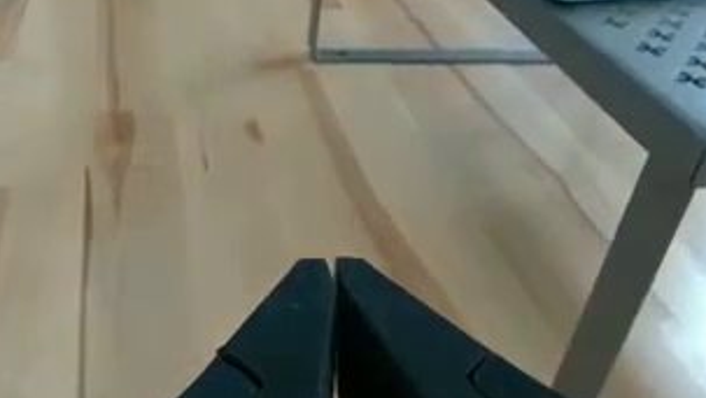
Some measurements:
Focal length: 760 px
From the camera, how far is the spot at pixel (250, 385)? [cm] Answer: Approx. 6.8 cm
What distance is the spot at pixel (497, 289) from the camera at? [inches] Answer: Approx. 12.7 in
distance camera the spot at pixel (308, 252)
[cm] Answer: Approx. 32.3 cm
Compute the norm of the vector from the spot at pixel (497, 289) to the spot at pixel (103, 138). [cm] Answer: Approx. 20.3 cm
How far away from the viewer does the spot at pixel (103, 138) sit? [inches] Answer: Approx. 14.6 in
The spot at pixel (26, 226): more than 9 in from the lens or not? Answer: Yep
